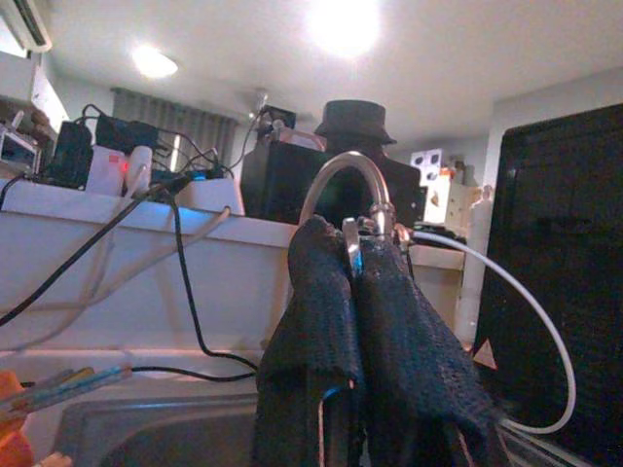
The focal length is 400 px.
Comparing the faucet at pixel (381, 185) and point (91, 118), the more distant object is point (91, 118).
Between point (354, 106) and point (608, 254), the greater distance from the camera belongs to point (354, 106).
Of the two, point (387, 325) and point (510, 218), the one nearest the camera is point (387, 325).
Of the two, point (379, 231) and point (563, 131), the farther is point (563, 131).
